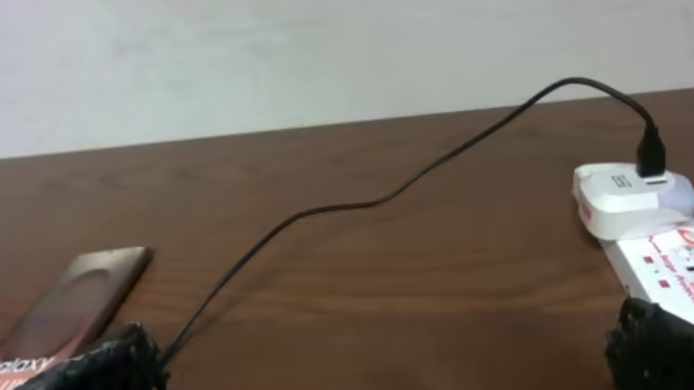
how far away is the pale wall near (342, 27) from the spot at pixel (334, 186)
Estimated: 8.2 in.

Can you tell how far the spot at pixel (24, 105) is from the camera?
27.2 in.

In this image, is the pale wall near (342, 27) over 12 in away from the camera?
yes

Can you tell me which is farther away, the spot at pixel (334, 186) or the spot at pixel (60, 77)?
The spot at pixel (60, 77) is more distant.

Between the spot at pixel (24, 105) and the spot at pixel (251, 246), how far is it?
Close to 19.9 in.

